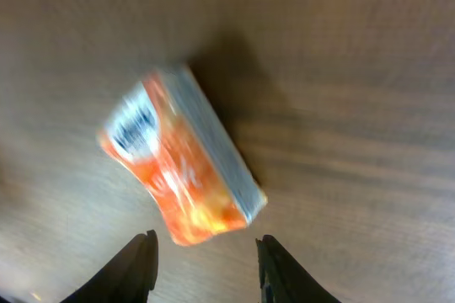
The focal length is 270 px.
Input: Side of the orange packet with respect to the end effector: left or right?
(a) left
(b) right
Output: (a) left
Input: Along the approach direction, how far must the gripper still advance to reach the orange packet?
(a) 23 mm
(b) 11 mm
(c) 34 mm
(d) 16 mm
Output: (c) 34 mm
Input: Find how much the orange packet is above or below the end effector axis, per the wrist camera.
(a) up by 30 mm
(b) down by 30 mm
Output: (a) up by 30 mm
